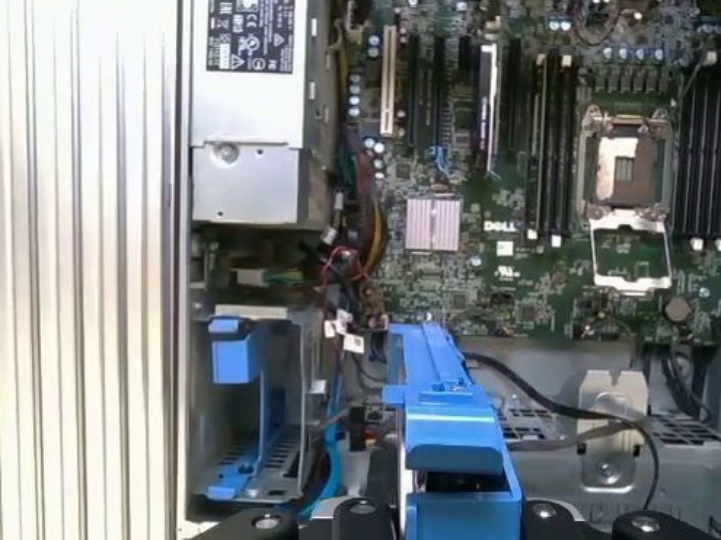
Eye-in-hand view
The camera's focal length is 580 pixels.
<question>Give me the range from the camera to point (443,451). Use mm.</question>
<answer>109 millimetres</answer>
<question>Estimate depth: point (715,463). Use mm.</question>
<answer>394 millimetres</answer>
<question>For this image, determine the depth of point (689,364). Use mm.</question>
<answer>493 millimetres</answer>
